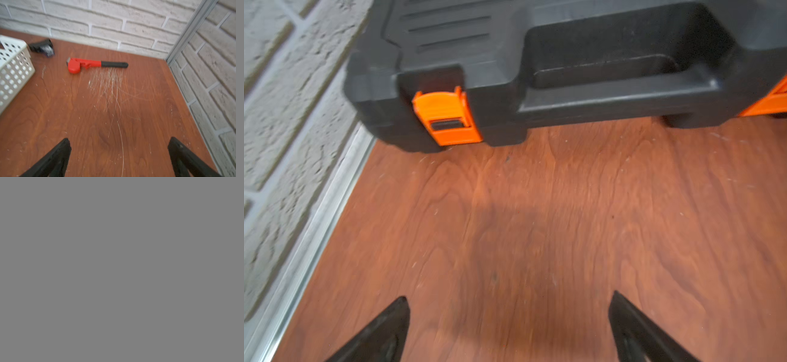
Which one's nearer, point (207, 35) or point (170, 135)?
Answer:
point (170, 135)
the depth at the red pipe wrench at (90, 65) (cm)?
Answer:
~34.6 centimeters
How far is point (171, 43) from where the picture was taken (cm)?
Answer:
~48.5 centimeters
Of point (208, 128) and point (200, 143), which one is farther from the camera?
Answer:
point (208, 128)
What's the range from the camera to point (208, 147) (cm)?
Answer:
~32.0 centimeters
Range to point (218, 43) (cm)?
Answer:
~32.0 centimeters
